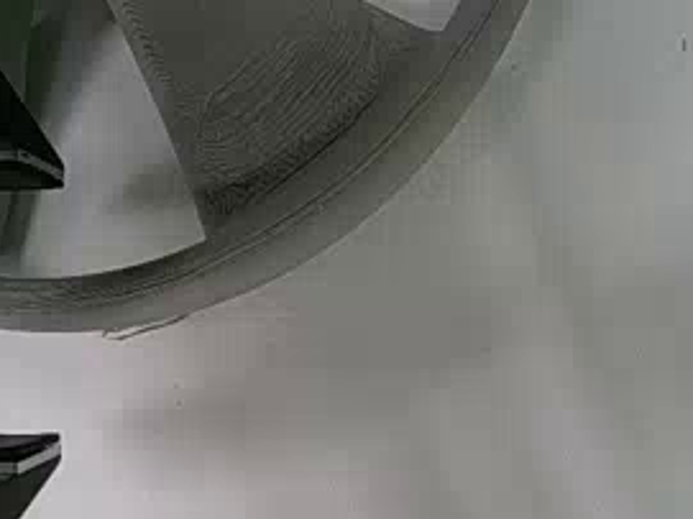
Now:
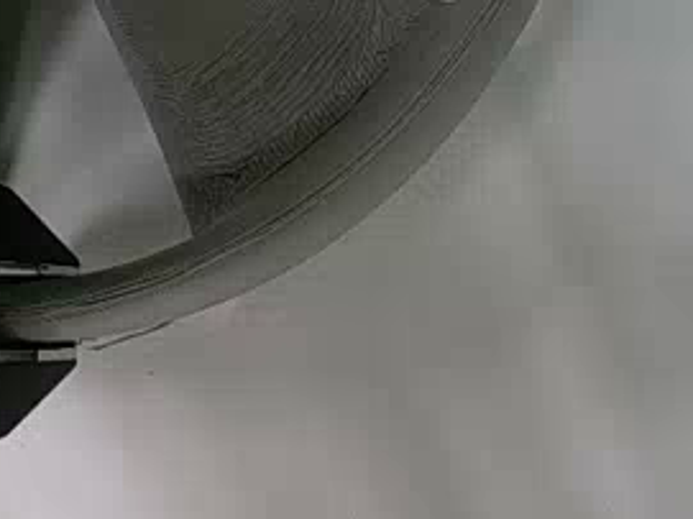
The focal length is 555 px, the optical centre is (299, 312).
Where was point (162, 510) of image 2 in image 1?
out of view
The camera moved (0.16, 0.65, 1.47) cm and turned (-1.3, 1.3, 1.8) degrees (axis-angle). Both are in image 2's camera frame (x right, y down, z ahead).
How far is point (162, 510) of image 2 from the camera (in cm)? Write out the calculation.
Same point in image 1: out of view, so can't triangulate
Estimated depth ≈ 17.8 cm
